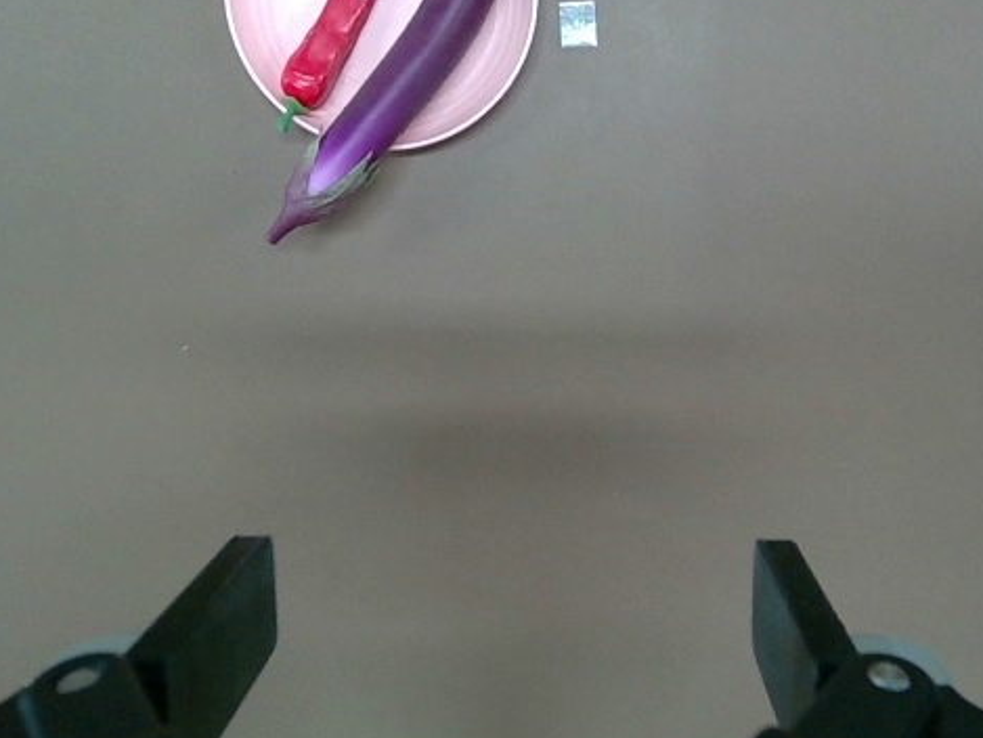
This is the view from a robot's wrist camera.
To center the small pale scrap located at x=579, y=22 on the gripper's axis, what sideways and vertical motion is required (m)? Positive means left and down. (-0.017, -0.181)
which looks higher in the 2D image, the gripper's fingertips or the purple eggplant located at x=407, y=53 the purple eggplant located at x=407, y=53
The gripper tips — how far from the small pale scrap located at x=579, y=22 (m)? 0.439
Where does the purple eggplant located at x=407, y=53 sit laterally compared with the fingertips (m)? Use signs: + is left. +0.090
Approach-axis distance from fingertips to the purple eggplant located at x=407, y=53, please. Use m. 0.353
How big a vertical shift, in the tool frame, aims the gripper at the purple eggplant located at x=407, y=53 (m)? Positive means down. -0.154
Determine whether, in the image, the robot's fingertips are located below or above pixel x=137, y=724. above
